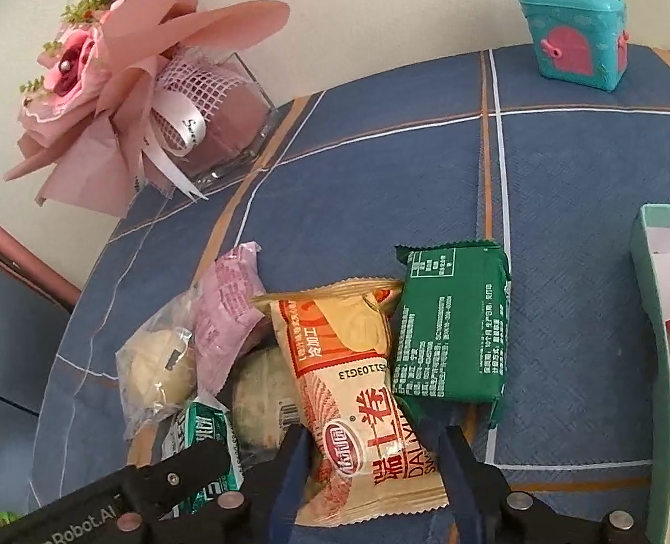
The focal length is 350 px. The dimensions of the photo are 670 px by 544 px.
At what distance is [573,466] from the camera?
0.305ft

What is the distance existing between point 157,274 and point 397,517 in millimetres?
326

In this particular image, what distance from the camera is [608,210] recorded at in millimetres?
141

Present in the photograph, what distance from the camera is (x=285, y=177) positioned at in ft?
0.986

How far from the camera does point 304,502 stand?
99 millimetres

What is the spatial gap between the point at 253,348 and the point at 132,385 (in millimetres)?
77

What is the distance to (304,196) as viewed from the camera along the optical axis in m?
0.267

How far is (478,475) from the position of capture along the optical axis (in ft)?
0.241

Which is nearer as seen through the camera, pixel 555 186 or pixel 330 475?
pixel 330 475

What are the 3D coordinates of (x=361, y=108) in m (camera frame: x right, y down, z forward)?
(0.022, -0.161, 0.320)

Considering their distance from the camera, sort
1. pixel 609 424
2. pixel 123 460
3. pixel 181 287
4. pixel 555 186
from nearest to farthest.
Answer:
pixel 609 424, pixel 555 186, pixel 123 460, pixel 181 287

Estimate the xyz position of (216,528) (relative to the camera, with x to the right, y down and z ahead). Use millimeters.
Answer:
(-28, 53, 59)

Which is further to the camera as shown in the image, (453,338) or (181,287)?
(181,287)

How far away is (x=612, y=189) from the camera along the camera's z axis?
0.145 meters

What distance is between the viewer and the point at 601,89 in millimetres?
196

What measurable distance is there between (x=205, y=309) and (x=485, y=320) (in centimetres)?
14.0

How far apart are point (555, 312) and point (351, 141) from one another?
0.701ft

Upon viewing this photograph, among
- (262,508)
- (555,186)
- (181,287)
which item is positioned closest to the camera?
(262,508)

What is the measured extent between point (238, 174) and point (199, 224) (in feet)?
0.224

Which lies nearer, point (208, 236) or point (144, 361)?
point (144, 361)

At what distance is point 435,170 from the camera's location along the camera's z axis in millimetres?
215

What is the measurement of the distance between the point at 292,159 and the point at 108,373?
27.5 cm

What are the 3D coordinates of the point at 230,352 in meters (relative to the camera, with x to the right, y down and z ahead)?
(-0.053, 0.039, 0.169)
